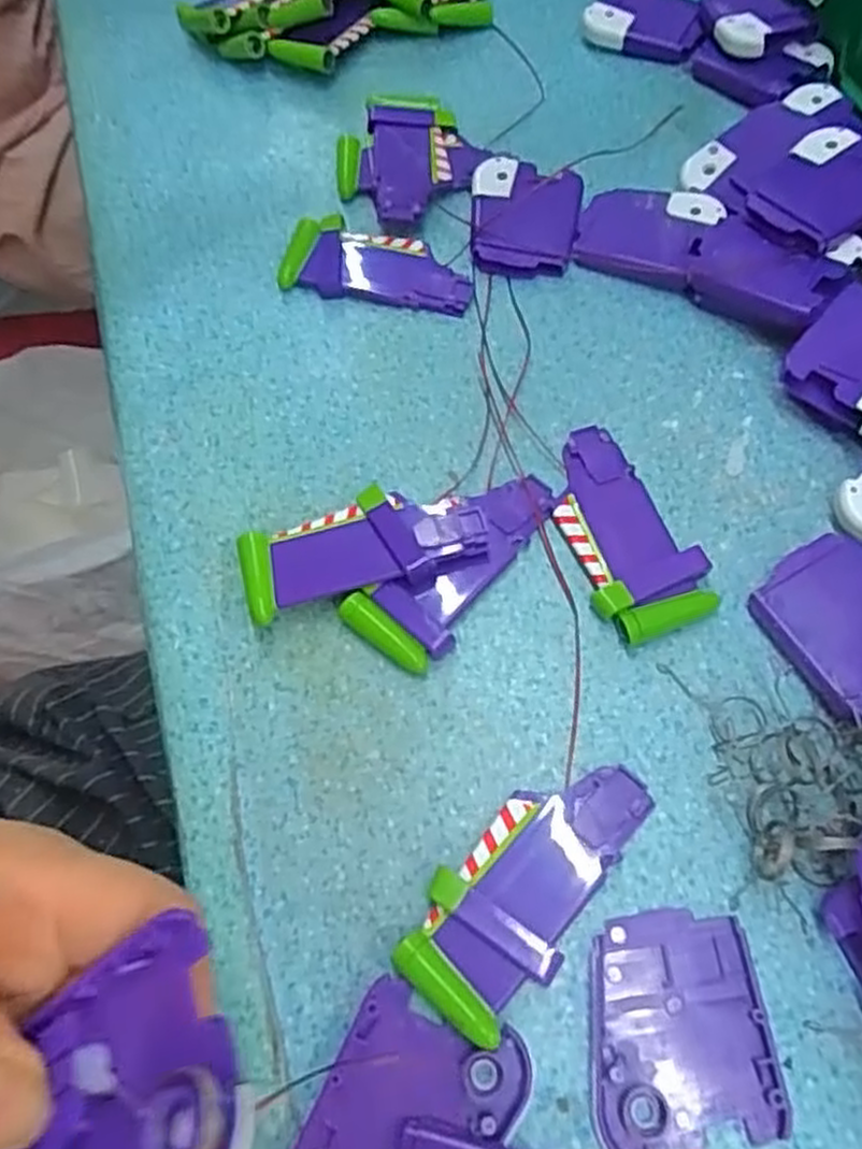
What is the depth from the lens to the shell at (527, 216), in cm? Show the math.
Edge pixels: (511, 157), (511, 277)
Physical span across the line of sight ≈ 5.7 cm
Span in the image = 277 − 157 = 120 px
Focal length ≈ 820 px
Depth = focal length × physical span ÷ span in the image = 820 × 5.7 ÷ 120 = 39.0 cm
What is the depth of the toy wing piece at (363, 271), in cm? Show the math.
Edge pixels: (283, 254), (473, 291)
Physical span across the line of sight ≈ 9.1 cm
Span in the image = √((473 − 283)² + (291 − 254)²) = 194 px
Depth = focal length × physical span ÷ span in the image = 820 × 9.1 ÷ 194 = 38.5 cm
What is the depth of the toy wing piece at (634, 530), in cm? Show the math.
Edge pixels: (566, 440), (708, 616)
Physical span across the line of sight ≈ 8.6 cm
Span in the image = √((708 − 566)² + (616 − 440)²) = 226 px
Depth = focal length × physical span ÷ span in the image = 820 × 8.6 ÷ 226 = 31.2 cm
